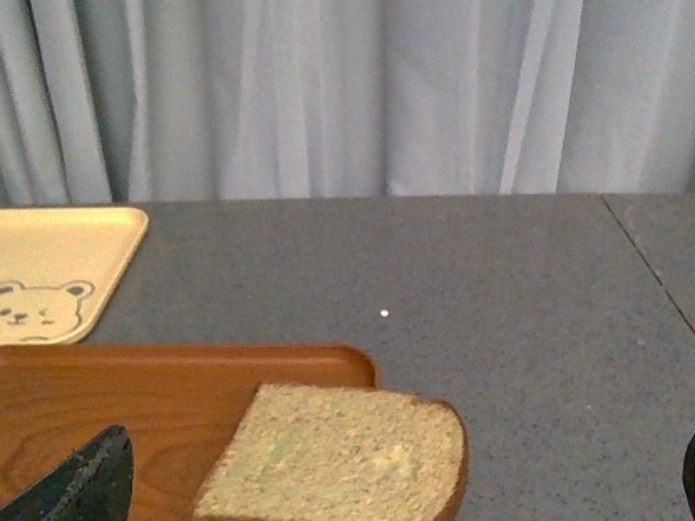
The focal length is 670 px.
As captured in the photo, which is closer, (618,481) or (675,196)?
(618,481)

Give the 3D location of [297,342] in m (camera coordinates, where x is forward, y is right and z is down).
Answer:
(0.512, -0.039, 0.064)

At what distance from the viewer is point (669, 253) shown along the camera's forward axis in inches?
24.46

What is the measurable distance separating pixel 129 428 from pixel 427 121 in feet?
1.34

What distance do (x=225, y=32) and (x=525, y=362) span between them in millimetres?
405

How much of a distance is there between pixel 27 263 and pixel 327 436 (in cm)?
38.2

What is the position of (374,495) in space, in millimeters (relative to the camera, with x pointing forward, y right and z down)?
(345, 14, 124)

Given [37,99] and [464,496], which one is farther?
[37,99]

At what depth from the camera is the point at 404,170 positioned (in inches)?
27.68

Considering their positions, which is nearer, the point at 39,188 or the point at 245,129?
the point at 245,129

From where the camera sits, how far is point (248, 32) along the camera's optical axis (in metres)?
0.63

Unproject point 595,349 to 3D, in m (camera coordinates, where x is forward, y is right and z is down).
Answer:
(0.500, 0.188, 0.067)

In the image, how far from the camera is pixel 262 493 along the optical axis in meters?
0.36

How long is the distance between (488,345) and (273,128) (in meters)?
0.33

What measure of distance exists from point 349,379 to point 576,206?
1.216 feet

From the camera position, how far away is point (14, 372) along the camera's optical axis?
48.5 centimetres

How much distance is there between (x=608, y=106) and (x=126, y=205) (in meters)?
0.51

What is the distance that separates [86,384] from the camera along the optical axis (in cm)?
47.3

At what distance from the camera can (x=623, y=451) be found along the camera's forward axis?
0.41 meters

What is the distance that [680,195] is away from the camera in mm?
734

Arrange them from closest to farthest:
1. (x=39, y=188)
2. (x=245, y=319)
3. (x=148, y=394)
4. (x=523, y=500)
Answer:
(x=523, y=500), (x=148, y=394), (x=245, y=319), (x=39, y=188)

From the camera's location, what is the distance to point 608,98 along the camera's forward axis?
66.1cm

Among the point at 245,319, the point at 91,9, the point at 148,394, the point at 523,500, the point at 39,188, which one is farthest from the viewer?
the point at 39,188
